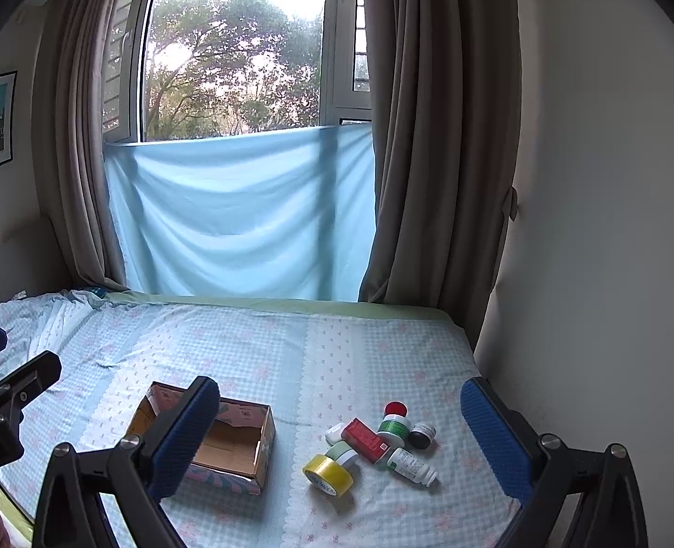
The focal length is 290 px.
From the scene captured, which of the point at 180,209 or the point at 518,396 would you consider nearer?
the point at 518,396

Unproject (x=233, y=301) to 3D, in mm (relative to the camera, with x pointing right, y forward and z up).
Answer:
(-393, 1025, -100)

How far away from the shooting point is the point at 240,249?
3.933 ft

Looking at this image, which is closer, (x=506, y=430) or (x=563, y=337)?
(x=506, y=430)

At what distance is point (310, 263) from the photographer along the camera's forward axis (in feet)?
4.01

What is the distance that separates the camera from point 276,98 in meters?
0.94

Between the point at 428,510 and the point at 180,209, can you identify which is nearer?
the point at 428,510

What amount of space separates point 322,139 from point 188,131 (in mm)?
583

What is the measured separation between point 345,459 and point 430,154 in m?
0.83

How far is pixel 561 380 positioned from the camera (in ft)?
1.72

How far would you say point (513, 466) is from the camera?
2.48 inches

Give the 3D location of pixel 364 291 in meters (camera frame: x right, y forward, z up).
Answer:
(0.107, 1.109, -0.068)

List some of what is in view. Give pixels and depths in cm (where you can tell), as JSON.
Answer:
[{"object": "red-capped green jar", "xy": [395, 421], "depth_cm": 54.9}, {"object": "bed", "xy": [290, 352], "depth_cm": 81.0}, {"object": "white wall", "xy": [594, 260]}, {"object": "dark small jar", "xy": [422, 436], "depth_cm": 52.4}, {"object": "white bottle", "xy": [411, 466], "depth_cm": 46.5}, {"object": "blue cloth", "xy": [240, 214], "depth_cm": 112.7}]

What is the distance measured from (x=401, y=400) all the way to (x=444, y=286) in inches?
20.59

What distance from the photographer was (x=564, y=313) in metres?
0.56

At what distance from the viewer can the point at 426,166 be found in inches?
31.01

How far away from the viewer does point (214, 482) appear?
1.386 feet

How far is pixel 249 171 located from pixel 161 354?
0.75 m
